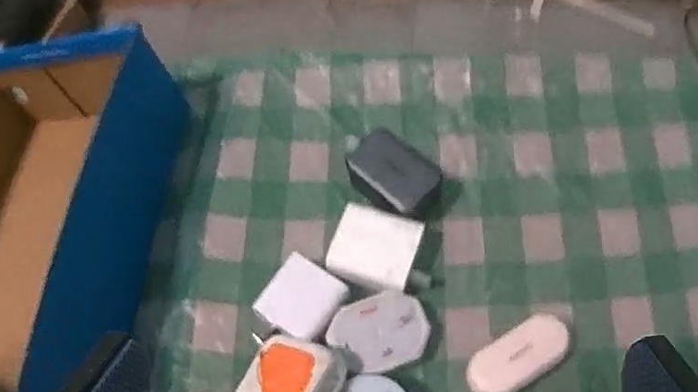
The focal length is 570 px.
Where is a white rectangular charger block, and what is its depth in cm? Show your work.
Pixel: (375, 247)
Opposite edges: (334, 236), (413, 262)
Apparent span = √((413 − 334)² + (262 − 236)²) = 83 px
Real span ≈ 5.8 cm
Distance from the camera = focal length × real span / apparent span = 570 × 5.8 / 83 = 39.8 cm
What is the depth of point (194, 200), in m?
0.442
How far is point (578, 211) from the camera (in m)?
0.421
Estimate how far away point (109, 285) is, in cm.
36.9
